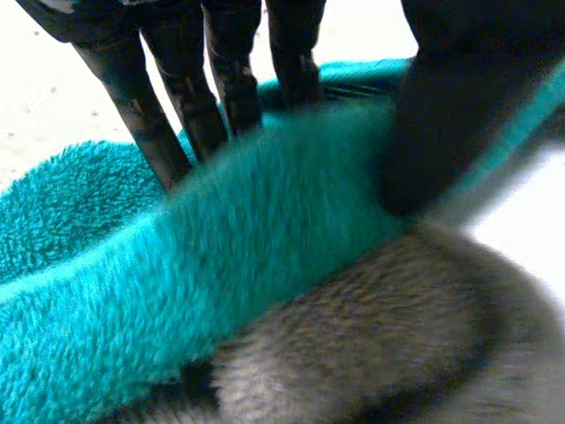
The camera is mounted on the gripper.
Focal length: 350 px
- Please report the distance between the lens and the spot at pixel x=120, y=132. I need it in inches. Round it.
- Its depth is about 18 in.
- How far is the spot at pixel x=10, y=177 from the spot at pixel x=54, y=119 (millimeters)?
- 87 mm
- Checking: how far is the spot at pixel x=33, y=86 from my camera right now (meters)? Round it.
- 0.42 m from the camera.
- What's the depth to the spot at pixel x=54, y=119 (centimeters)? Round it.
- Approximately 43 cm.
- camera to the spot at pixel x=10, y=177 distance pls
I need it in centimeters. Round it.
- Approximately 41 cm.
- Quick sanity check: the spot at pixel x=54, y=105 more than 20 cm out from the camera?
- Yes
